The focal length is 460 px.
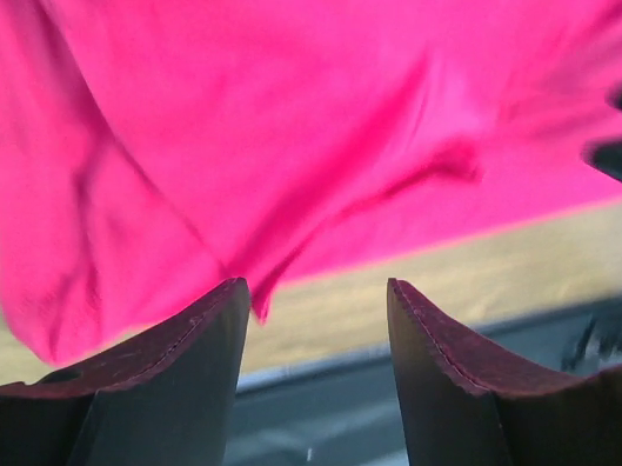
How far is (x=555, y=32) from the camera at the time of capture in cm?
26.1

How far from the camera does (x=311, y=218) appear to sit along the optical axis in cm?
25.1

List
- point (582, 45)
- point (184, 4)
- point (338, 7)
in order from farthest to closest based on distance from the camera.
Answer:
point (582, 45), point (338, 7), point (184, 4)

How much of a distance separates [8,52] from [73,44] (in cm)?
2.2

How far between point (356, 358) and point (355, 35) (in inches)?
8.34

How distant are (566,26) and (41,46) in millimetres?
270

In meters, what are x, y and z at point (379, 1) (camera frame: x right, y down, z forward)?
(0.032, -0.110, 0.217)

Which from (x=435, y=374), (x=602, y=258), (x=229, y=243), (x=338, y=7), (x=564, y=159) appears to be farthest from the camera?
(x=602, y=258)

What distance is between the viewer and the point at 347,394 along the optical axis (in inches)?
13.33

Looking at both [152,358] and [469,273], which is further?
[469,273]

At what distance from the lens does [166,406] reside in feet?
0.25

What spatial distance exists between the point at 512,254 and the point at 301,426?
0.20 m

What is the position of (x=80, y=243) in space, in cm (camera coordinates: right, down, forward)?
(-10.3, 0.5, 21.1)

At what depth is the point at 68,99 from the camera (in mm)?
185

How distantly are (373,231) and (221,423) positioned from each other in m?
0.18

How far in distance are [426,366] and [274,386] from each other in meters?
0.24

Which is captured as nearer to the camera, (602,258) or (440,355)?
(440,355)

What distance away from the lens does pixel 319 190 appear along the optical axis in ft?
0.81

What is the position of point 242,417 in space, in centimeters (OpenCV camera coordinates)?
(-4.5, 12.1, 30.4)

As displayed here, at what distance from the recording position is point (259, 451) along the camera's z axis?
1.074ft

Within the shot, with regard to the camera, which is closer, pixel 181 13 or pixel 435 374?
pixel 435 374

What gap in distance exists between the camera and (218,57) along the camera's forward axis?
200 mm

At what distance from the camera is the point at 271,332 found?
28.2 centimetres
